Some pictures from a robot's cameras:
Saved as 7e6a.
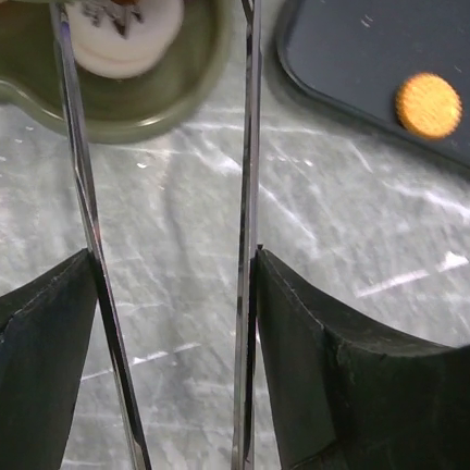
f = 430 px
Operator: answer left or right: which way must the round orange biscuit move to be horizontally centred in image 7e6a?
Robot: Left
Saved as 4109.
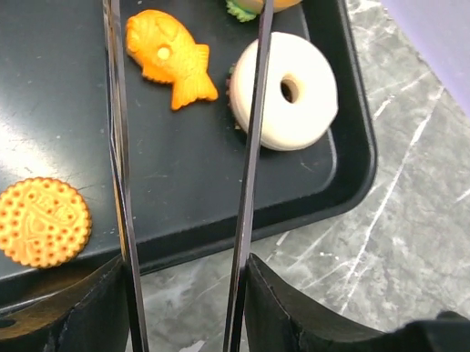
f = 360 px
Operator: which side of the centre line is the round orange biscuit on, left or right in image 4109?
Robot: Left
